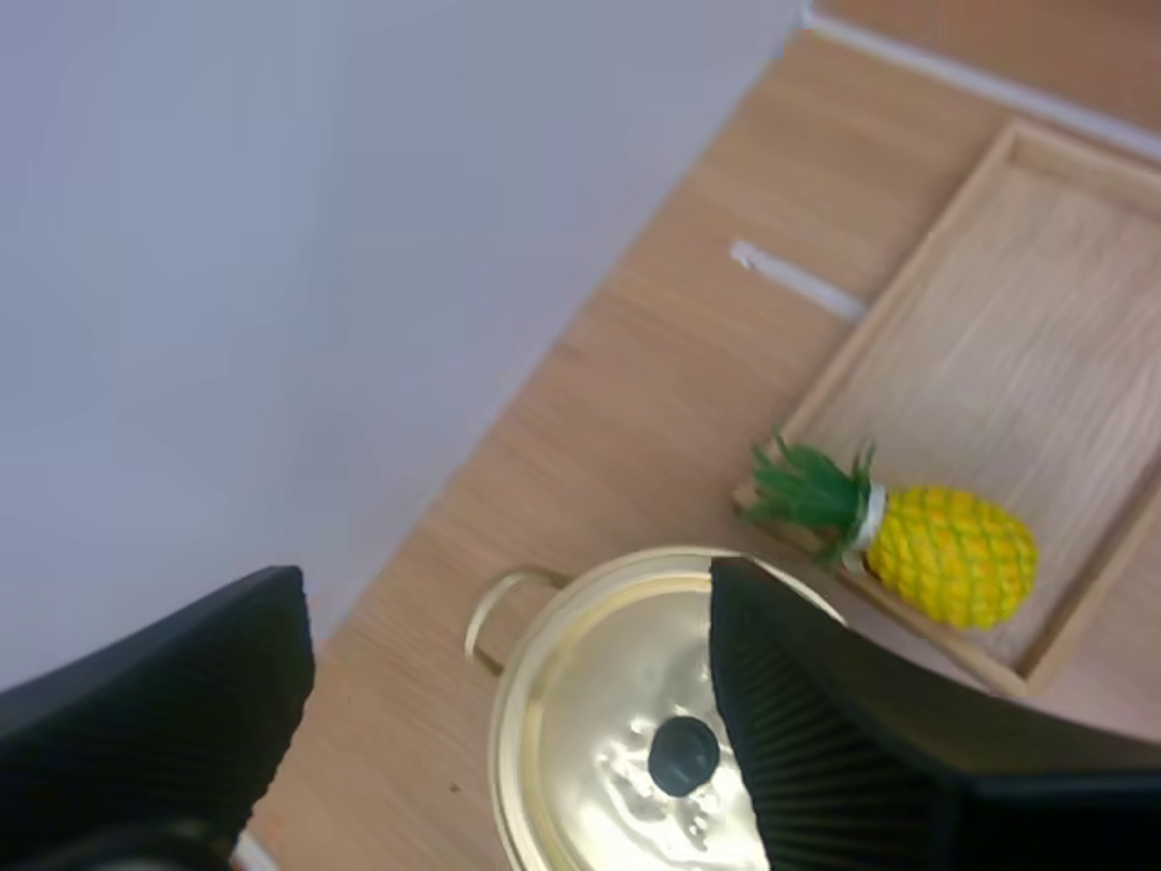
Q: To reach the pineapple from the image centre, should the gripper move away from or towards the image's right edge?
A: towards
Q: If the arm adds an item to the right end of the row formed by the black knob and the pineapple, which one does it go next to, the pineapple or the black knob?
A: the pineapple
